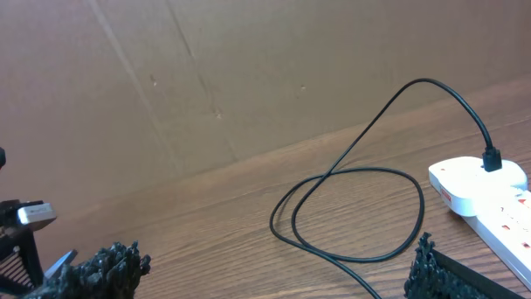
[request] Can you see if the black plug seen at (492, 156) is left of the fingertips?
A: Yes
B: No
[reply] B: No
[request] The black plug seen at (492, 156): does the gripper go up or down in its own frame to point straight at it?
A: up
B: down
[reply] B: down
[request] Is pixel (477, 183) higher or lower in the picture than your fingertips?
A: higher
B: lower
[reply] A: higher
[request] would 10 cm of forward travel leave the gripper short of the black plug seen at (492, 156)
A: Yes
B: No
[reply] A: Yes
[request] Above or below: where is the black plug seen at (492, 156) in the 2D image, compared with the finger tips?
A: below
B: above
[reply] B: above
